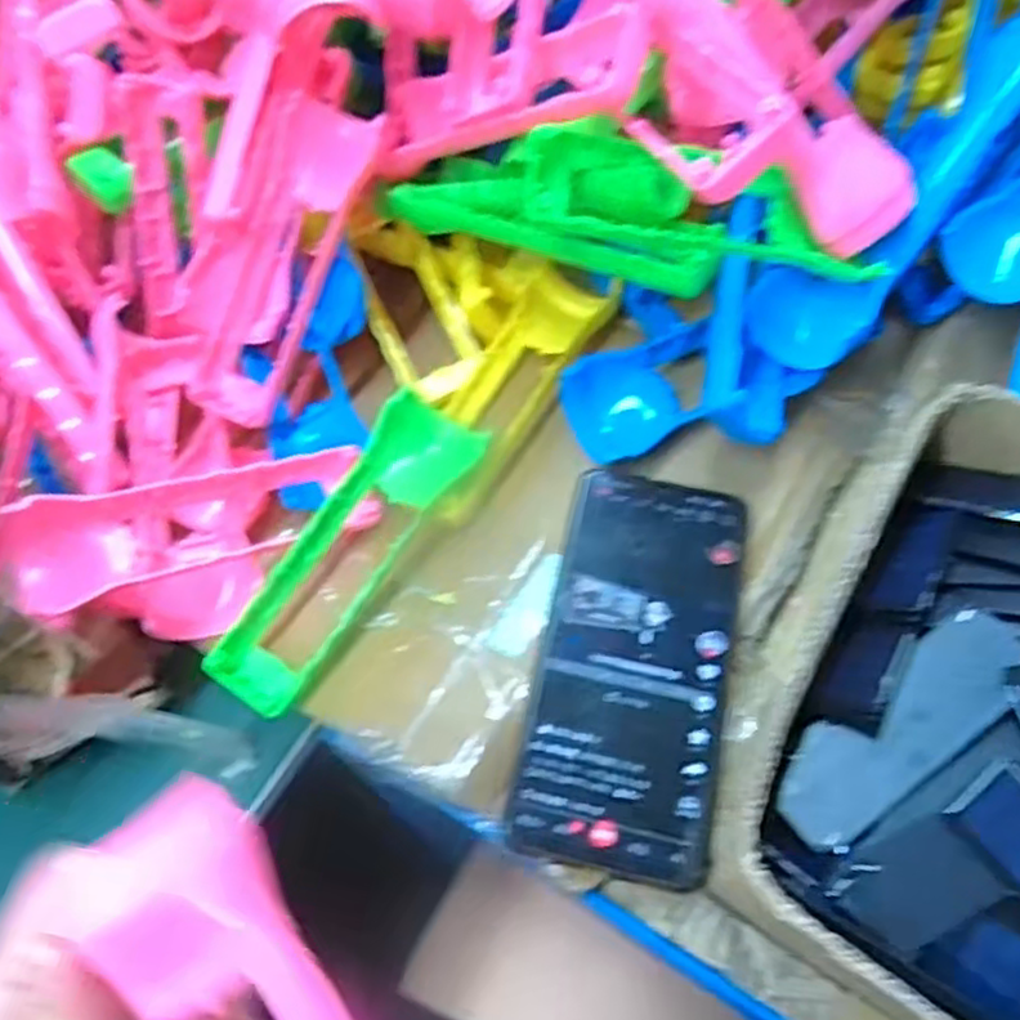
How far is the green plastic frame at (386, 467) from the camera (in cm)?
38.5
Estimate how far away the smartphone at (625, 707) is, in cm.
35.2
